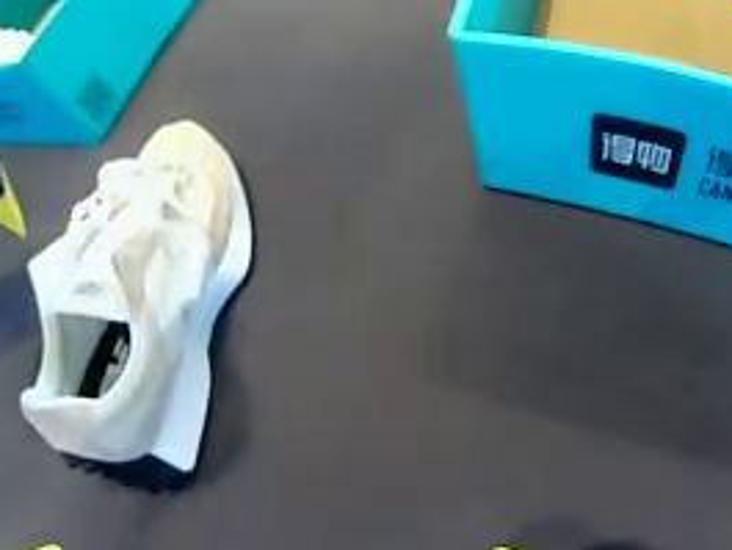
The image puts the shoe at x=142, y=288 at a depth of 34.5 centimeters.
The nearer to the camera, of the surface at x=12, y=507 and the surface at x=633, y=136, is the surface at x=633, y=136.
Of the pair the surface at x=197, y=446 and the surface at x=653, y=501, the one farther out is the surface at x=197, y=446.
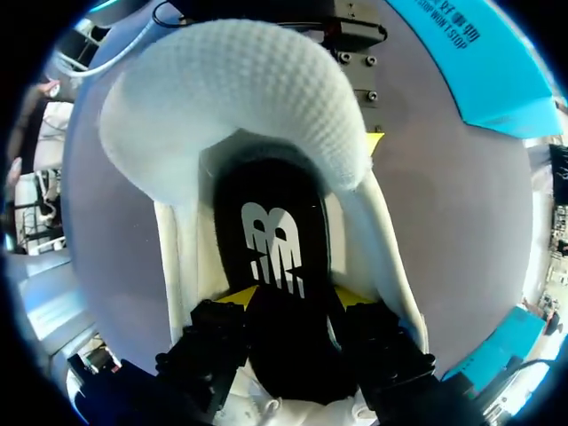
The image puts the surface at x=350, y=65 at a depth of 6.5 centimeters.
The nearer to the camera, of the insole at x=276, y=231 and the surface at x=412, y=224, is the insole at x=276, y=231.
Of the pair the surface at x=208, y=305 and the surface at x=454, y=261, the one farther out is the surface at x=454, y=261.
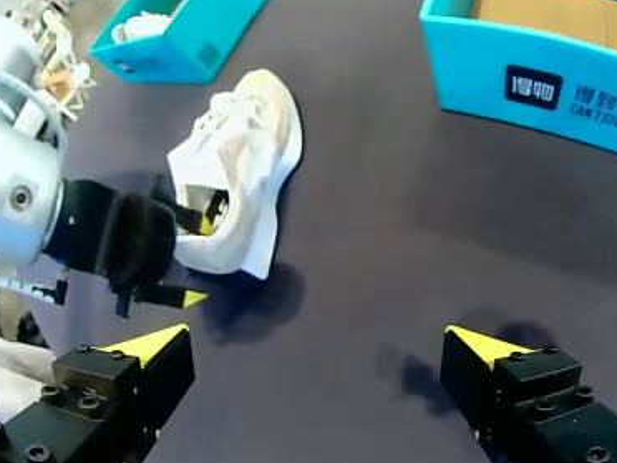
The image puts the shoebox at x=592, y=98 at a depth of 22.0 centimeters.
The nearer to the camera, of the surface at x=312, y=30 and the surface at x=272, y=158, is the surface at x=272, y=158.
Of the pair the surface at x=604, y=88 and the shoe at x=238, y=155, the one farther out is the shoe at x=238, y=155.
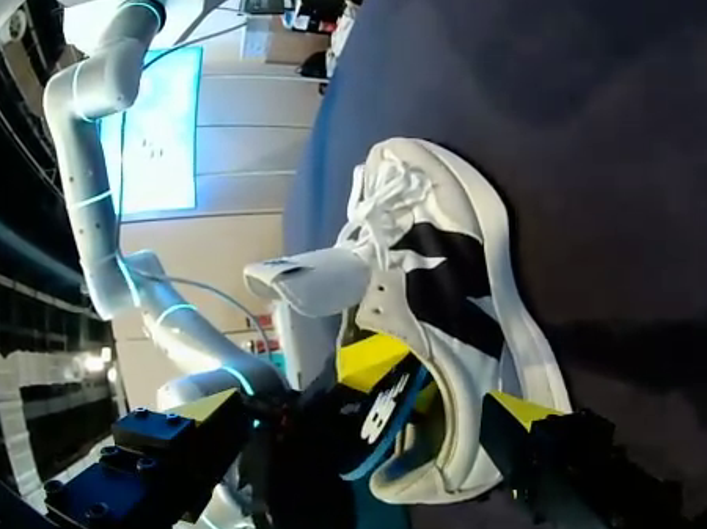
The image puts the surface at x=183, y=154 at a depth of 177.6 centimeters.
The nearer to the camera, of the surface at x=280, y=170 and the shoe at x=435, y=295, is the shoe at x=435, y=295.
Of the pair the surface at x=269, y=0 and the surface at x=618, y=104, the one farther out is the surface at x=269, y=0.
